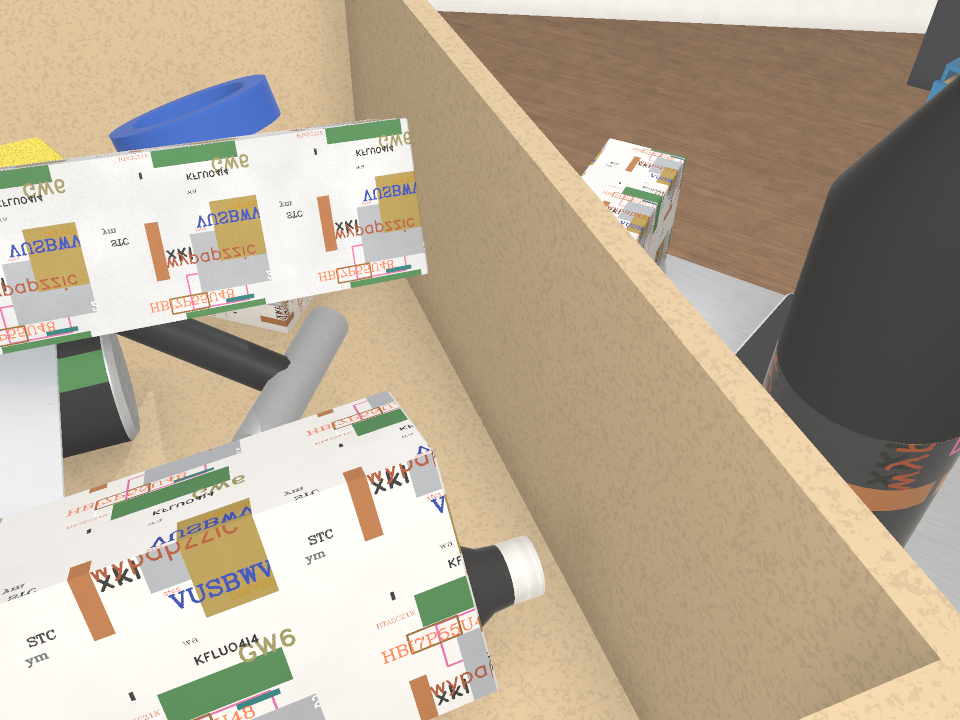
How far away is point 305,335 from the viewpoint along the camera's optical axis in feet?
1.727

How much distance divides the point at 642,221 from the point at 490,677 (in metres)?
0.348

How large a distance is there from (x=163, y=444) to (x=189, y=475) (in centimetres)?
25.9

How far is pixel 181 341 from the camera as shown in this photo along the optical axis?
501mm

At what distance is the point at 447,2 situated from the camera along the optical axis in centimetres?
328.6

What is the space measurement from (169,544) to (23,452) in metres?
0.137

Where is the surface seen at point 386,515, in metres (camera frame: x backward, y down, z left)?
(-0.278, 0.049, 0.029)

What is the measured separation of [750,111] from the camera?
2791mm

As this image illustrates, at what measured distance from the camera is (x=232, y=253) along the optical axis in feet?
1.237

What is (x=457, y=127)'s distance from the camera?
468 mm

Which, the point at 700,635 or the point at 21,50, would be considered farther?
the point at 21,50

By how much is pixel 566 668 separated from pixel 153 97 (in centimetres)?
47.8

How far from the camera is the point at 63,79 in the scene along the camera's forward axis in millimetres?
602

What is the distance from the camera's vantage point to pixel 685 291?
66.8 centimetres

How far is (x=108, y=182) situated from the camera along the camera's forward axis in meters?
0.354

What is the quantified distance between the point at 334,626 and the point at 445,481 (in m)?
0.248

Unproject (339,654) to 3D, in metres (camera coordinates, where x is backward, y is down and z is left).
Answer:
(-0.286, 0.095, 0.045)

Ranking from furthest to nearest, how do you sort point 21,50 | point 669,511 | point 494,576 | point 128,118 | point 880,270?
1. point 128,118
2. point 21,50
3. point 494,576
4. point 669,511
5. point 880,270

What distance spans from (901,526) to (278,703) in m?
0.281

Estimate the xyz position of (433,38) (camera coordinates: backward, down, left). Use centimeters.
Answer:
(-46.9, -17.0, 2.5)

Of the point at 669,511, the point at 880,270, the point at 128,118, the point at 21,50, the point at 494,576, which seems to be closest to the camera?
the point at 880,270

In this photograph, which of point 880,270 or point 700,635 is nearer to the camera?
point 880,270

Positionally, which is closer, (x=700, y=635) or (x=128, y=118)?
(x=700, y=635)
